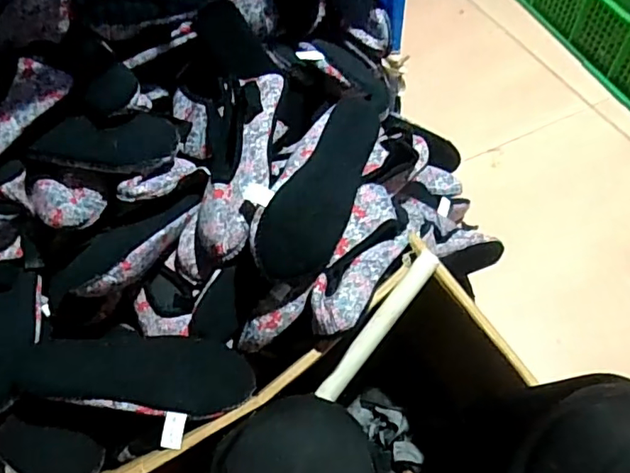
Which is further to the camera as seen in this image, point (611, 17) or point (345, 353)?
point (611, 17)

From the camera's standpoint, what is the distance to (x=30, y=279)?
0.719 metres

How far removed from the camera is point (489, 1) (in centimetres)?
153.2

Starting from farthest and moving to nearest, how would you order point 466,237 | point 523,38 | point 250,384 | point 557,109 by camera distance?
point 523,38 > point 557,109 > point 466,237 > point 250,384

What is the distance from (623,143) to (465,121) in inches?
13.05

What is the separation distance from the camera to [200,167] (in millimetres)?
713

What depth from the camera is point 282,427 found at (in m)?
0.453

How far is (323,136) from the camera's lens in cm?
66.4

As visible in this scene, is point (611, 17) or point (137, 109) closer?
point (137, 109)

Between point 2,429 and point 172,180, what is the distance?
35.7 cm

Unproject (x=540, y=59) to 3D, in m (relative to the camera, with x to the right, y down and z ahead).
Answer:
(0.562, -0.440, 1.375)

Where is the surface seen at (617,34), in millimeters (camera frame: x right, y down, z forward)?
(683, -456, 1250)

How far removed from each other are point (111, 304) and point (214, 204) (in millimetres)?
180

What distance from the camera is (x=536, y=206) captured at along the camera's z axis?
1069mm

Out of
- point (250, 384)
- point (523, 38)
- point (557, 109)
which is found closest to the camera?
point (250, 384)

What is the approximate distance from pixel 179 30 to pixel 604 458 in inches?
29.87

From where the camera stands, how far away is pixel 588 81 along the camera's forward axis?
131.4cm

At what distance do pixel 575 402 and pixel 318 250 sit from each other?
31.1cm

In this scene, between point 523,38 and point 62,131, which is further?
point 523,38

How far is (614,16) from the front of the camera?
124.7 cm

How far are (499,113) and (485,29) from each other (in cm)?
34.1

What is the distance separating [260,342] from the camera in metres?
0.641

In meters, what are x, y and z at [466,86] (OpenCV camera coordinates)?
(0.364, -0.360, 1.326)
